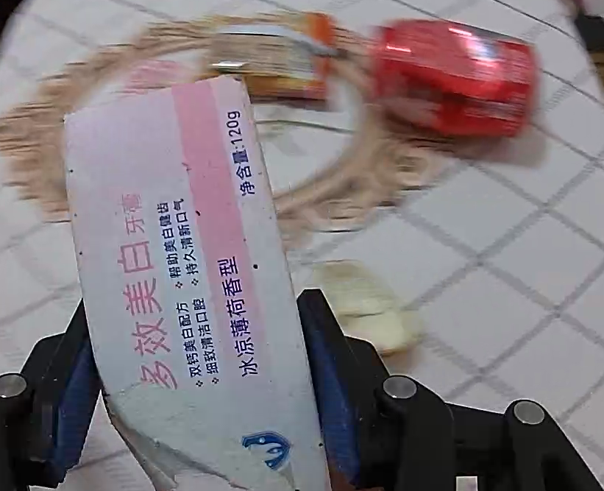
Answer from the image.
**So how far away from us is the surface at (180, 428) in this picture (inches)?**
3.5in.

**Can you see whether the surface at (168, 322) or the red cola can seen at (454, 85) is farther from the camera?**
The red cola can seen at (454, 85).

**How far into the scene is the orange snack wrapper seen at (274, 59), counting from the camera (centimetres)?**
28.0cm.

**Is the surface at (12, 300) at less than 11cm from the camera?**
Nope.

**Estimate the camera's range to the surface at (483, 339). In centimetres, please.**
23.7cm.

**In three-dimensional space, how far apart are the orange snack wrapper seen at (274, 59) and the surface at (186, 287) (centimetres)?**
22.8cm.

